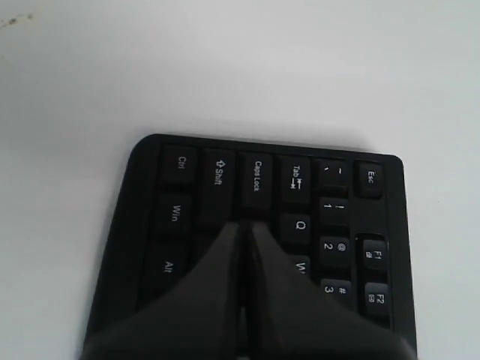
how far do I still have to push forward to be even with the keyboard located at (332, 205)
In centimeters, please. 6.0 centimeters in the pointing direction.
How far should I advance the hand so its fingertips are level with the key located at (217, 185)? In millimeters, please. About 62 millimeters along the axis.
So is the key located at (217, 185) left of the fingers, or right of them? Left, no doubt.
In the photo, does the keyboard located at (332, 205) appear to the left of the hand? no
